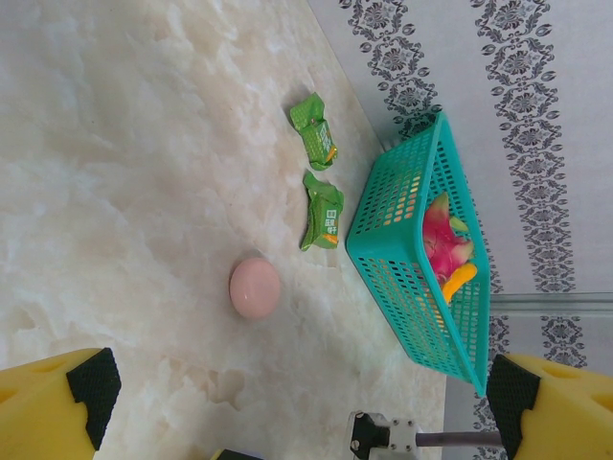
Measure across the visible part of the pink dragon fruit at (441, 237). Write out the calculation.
Actual span ≈ 8.7 cm
Opposite edges: (427, 210), (457, 266)
Span in the image = √((457 − 427)² + (266 − 210)²) = 64 px
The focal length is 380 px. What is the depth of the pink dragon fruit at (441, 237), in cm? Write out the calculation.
Distance = focal length × actual span ÷ span in the image = 380 × 8.7 ÷ 64 = 51.7 cm
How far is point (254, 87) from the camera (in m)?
0.351
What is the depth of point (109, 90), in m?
0.232
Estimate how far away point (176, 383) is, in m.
0.250
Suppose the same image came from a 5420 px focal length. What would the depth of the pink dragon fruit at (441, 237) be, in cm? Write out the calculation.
Distance = focal length × actual span ÷ span in the image = 5420 × 8.7 ÷ 64 = 736.8 cm
